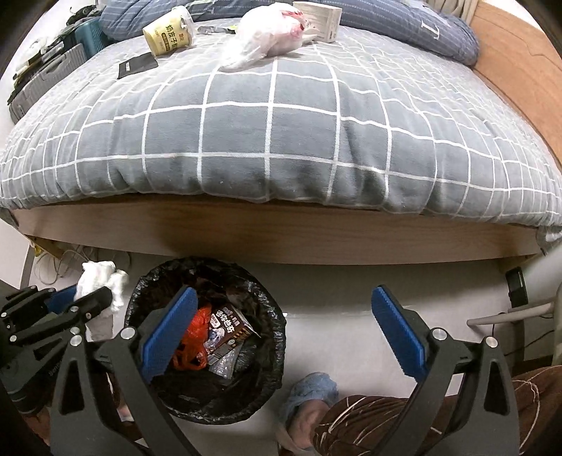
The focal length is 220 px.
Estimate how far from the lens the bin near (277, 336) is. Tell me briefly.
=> Roughly 294 millimeters from the viewpoint.
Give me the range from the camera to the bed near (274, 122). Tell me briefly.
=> About 133 millimeters.
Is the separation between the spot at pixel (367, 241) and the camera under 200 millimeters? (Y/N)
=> N.
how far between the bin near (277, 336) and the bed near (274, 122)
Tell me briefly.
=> Close to 282 millimeters.
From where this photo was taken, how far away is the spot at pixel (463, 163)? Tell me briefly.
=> Estimated at 145 millimeters.
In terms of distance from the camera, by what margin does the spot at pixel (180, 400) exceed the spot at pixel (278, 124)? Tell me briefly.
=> Something like 105 millimeters.
